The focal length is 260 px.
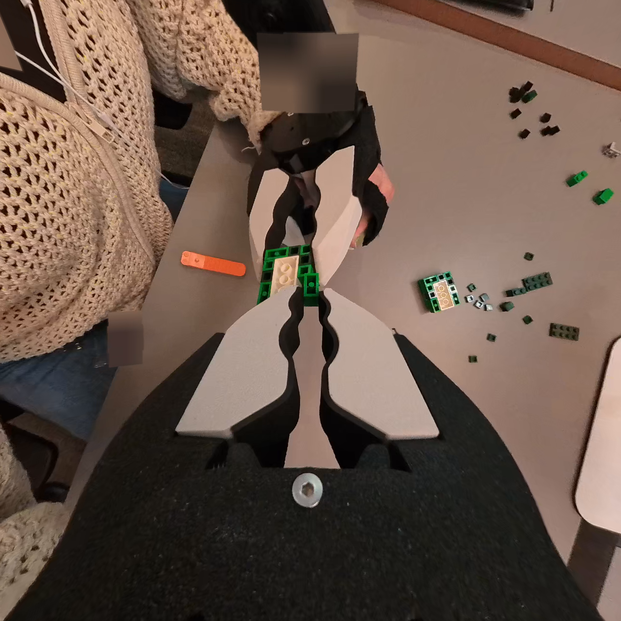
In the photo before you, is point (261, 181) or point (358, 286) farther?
point (358, 286)

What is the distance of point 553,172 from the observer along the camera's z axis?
319 mm

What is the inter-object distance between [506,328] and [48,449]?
2.038ft

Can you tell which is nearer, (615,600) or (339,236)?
(339,236)

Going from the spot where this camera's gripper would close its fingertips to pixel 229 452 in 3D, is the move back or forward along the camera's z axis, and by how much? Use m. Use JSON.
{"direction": "back", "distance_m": 0.085}

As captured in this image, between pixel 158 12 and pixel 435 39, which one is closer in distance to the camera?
pixel 158 12

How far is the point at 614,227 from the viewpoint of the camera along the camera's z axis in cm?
31.7

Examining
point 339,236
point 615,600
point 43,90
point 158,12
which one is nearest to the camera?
point 339,236

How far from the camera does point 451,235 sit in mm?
313

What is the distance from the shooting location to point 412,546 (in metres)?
0.043

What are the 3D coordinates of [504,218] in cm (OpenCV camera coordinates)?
(23.4, -11.1, 31.5)

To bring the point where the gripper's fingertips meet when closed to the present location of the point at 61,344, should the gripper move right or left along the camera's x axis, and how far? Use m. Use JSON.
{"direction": "left", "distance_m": 0.297}

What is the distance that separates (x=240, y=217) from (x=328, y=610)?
0.323 meters

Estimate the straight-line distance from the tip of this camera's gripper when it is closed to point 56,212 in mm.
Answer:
217

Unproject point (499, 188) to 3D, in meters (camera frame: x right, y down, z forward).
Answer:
(0.230, -0.149, 0.317)

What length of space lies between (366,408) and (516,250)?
1.156 feet

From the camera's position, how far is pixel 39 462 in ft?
1.163

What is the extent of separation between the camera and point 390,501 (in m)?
0.048

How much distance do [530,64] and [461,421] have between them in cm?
48.4

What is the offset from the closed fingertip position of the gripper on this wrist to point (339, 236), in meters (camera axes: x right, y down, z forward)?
(0.017, -0.034, 0.010)

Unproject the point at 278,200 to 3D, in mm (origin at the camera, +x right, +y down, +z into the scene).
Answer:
(-22, -77, 183)

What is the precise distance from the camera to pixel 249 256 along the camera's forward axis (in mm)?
308

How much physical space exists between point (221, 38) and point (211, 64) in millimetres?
25

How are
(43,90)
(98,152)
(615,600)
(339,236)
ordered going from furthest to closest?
(615,600)
(98,152)
(43,90)
(339,236)

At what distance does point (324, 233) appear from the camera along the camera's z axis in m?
0.153

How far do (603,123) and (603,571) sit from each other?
0.532 meters

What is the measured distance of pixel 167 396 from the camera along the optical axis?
0.071 m
